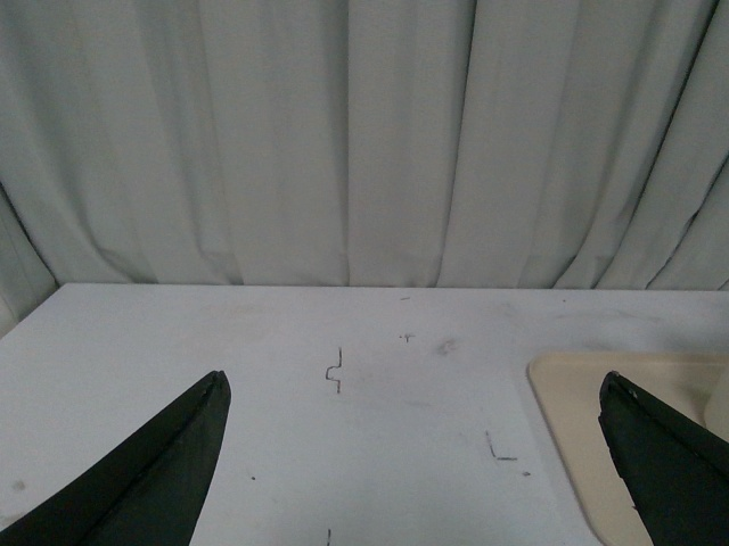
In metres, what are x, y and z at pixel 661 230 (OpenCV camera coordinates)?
(0.360, -0.060, 0.546)

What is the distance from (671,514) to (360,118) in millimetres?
446

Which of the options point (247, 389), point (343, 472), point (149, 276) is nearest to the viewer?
point (343, 472)

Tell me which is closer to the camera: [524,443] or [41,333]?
[524,443]

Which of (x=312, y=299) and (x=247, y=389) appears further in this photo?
(x=312, y=299)

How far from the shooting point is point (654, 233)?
549 millimetres

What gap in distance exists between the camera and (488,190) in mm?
514

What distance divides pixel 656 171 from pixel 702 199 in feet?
0.243

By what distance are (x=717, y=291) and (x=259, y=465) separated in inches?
25.01

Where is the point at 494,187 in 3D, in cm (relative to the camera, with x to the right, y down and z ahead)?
(14.7, -10.4, 51.2)

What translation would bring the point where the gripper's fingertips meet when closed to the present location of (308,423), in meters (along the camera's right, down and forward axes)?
(-0.061, 0.112, 0.319)

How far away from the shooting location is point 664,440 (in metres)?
0.081

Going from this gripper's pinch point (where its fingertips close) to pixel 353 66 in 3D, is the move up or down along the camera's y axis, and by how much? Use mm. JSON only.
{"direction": "up", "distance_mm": 229}

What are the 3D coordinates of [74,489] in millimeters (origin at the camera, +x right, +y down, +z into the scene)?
(-42, 30, 65)

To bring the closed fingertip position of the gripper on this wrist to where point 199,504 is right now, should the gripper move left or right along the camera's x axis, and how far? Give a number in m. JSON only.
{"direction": "left", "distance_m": 0.041}

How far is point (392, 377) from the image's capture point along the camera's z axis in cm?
47.3

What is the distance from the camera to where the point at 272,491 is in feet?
1.181

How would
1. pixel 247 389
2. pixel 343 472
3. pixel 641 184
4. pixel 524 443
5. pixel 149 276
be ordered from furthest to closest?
pixel 149 276, pixel 641 184, pixel 247 389, pixel 524 443, pixel 343 472

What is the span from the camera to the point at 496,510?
348 millimetres

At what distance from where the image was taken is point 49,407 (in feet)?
1.433

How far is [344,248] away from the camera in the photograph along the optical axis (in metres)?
0.574

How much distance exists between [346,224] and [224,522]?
0.339 meters

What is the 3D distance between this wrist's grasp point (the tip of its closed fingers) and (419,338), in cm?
43.4

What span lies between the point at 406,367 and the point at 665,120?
379 millimetres

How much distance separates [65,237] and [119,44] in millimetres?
264

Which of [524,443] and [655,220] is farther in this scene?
[655,220]

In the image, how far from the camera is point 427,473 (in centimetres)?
37.5
